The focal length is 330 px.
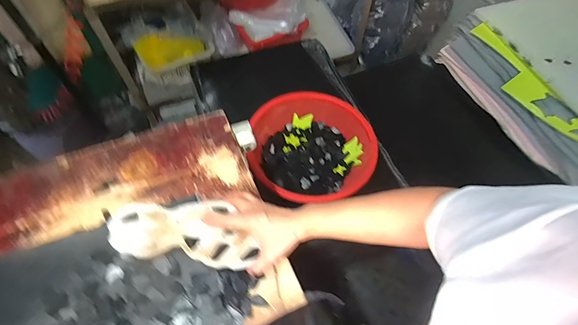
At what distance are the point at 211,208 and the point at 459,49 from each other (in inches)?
60.70

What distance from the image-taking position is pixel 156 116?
1671mm

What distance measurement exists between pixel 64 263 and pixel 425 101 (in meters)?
1.54

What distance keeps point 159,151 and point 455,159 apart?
1.42m

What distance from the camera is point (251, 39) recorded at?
1608 mm

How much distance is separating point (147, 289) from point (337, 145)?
2.547ft

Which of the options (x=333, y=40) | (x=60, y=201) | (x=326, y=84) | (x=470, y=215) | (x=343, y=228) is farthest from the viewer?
(x=333, y=40)

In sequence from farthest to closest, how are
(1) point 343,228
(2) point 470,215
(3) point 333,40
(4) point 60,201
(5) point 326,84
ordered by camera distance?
(3) point 333,40
(5) point 326,84
(4) point 60,201
(1) point 343,228
(2) point 470,215

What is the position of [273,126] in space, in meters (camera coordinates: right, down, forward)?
(-0.055, -0.127, 1.147)

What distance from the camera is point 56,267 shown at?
499 millimetres

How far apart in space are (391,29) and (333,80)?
63.8cm

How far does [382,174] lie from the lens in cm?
113.7

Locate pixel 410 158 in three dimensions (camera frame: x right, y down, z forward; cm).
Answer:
(64.5, -2.4, 175.0)

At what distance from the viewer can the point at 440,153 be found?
1625 millimetres

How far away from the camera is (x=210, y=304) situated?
0.48m

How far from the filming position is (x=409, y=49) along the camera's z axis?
1.81 metres

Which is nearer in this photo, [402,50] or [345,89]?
[345,89]

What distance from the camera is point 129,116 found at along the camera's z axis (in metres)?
1.79

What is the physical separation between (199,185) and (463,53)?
149.0 cm

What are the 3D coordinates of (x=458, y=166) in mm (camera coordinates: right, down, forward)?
(812, 17, 1576)

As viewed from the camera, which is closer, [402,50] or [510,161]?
[510,161]

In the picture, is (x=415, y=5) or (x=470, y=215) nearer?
(x=470, y=215)

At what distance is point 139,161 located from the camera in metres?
0.61
